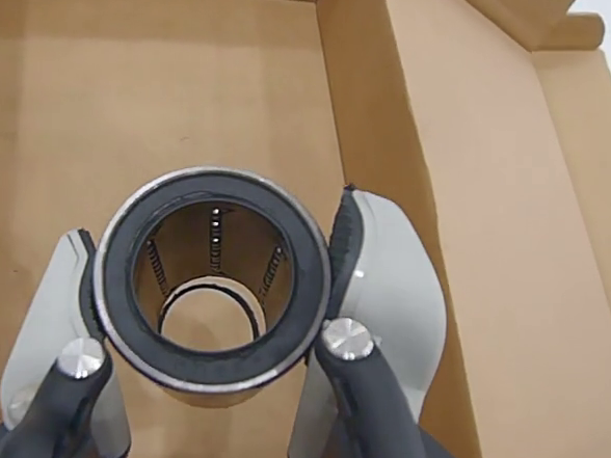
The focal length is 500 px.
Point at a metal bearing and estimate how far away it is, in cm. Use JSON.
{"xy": [207, 367], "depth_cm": 10.1}
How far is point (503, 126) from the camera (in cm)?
29.9
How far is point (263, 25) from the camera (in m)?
0.32
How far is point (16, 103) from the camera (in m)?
0.27
